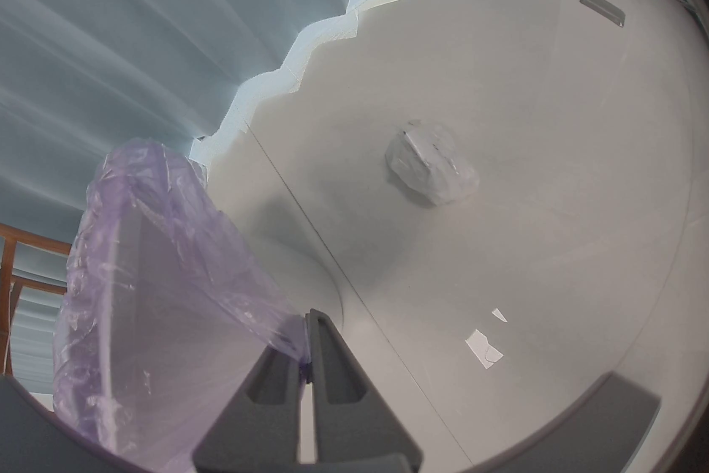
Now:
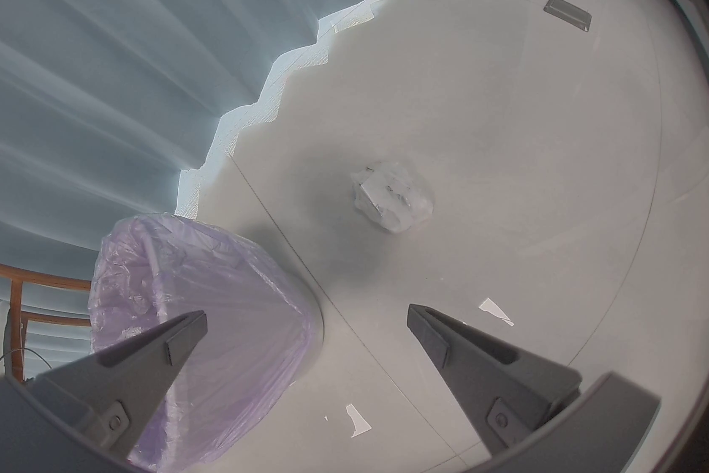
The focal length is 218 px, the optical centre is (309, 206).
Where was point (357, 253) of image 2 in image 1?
[388, 230]
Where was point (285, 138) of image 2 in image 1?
[308, 106]
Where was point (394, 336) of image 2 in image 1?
[428, 332]
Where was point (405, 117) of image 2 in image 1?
[444, 86]
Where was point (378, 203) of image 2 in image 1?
[425, 159]
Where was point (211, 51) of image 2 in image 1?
[235, 11]
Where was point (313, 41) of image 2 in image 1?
[343, 12]
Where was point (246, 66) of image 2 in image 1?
[271, 32]
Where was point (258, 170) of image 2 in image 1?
[276, 138]
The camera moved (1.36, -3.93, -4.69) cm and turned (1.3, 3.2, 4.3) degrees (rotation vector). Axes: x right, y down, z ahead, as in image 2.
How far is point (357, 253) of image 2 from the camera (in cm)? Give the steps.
Same point in image 1: (388, 230)
Lens distortion: small
Without the rotation = (388, 230) rotated by (-1.3, -3.2, -4.3) degrees = (376, 229)
Shift in y = 229 - 253 = -24 px
Pixels from centre = 229 - 206 = 23 px
Depth = (focal length · move down - pixels from centre · move ahead) / shift = (218 · (-3.93) - 23 · (-4.69)) / (-24) = (-856.74 - (-107.87)) / (-24) = -748.87 / (-24) = 31.2 cm
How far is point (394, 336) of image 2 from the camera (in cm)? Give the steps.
Same point in image 1: (428, 332)
Lens distortion: too large to triangulate
Estimated depth ≈ 23.9 cm
